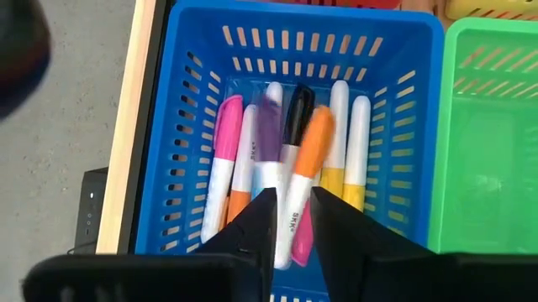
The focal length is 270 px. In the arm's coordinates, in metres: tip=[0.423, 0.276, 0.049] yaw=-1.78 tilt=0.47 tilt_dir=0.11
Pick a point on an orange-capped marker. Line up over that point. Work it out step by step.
Orange-capped marker: pixel (307, 164)
Where the gripper would land: (300, 196)
Gap right in the image ≈ 0.004 m
Gap up in the image ≈ 0.016 m
Image right, in the arm's axes = (cos(yaw), sin(yaw)) = (cos(-1.78), sin(-1.78)) = (-0.208, -0.978)
Image up, in the arm's axes = (-sin(yaw), cos(yaw)) = (0.978, -0.208)
Move = gap right × image right + gap up × image up = 0.004 × (-0.208, -0.978) + 0.016 × (0.978, -0.208) = (0.015, -0.007) m
New position = tip + move = (0.423, 0.276) + (0.015, -0.007) = (0.438, 0.269) m
Length of the move = √(0.015² + (-0.007)²) = 0.017 m
Lined up already (within 0.02 m)? 0.017 < 0.02, so yes
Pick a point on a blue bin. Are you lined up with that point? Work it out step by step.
Blue bin: pixel (202, 50)
Where the gripper would land: (300, 196)
Gap right in the image ≈ -0.046 m
Gap up in the image ≈ 0.072 m
Image right, in the arm's axes = (cos(yaw), sin(yaw)) = (cos(-1.78), sin(-1.78)) = (-0.208, -0.978)
Image up, in the arm's axes = (-sin(yaw), cos(yaw)) = (0.978, -0.208)
Move = gap right × image right + gap up × image up = -0.046 × (-0.208, -0.978) + 0.072 × (0.978, -0.208) = (0.080, 0.030) m
New position = tip + move = (0.423, 0.276) + (0.080, 0.030) = (0.503, 0.306) m
Length of the move = √(0.080² + 0.030²) = 0.085 m
Lined up (within 0.02 m)? 0.085 ≥ 0.02, so no
